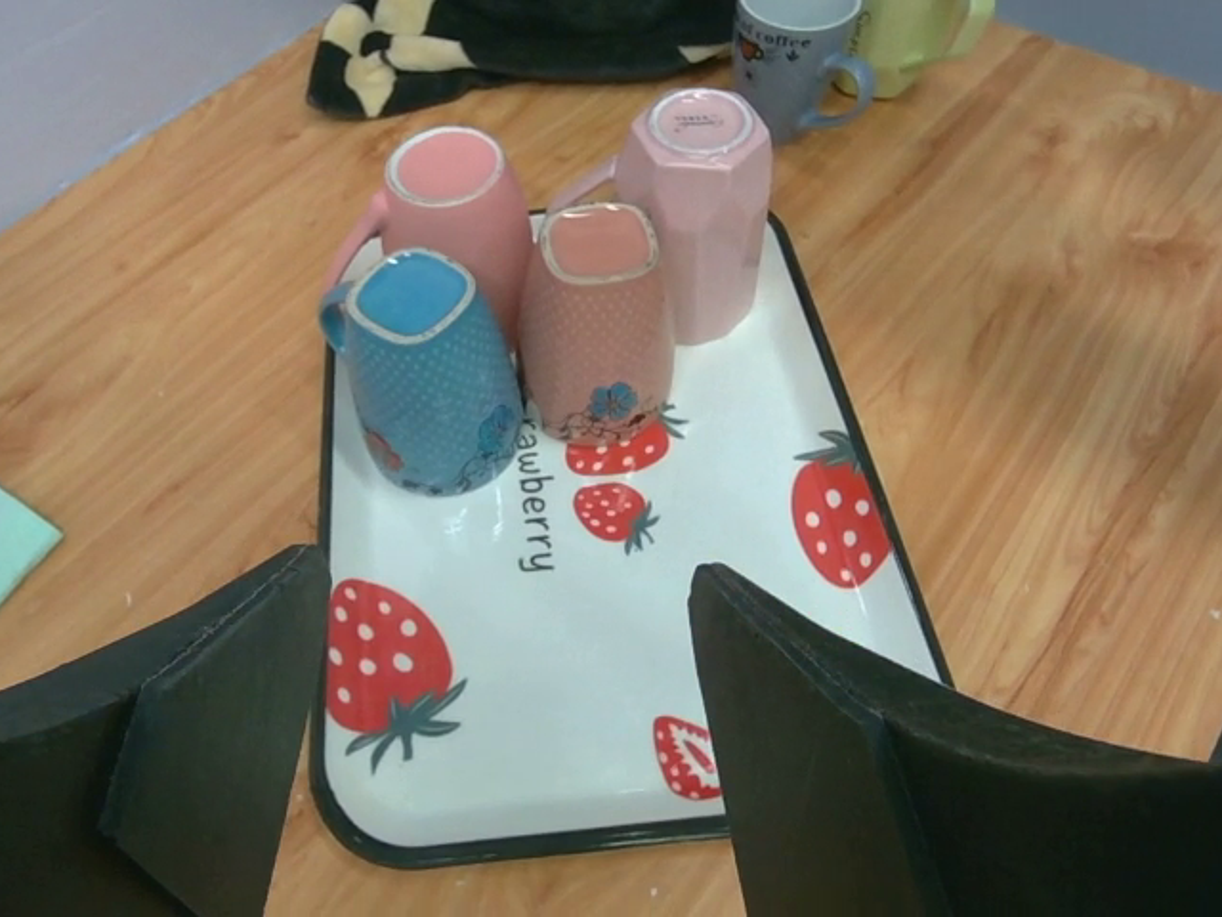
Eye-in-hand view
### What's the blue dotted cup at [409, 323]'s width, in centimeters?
7.4 centimeters

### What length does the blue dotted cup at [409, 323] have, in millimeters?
119 millimeters

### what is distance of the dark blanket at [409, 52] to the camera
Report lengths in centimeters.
59.0 centimeters

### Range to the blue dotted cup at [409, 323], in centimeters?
34.2 centimeters

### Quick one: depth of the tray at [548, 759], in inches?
13.6 inches

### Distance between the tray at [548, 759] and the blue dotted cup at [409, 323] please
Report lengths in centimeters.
19.1 centimeters

